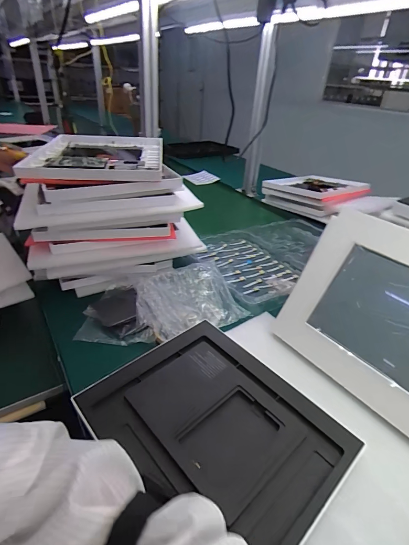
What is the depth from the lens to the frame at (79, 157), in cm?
66.4
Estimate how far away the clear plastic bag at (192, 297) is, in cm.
60.1
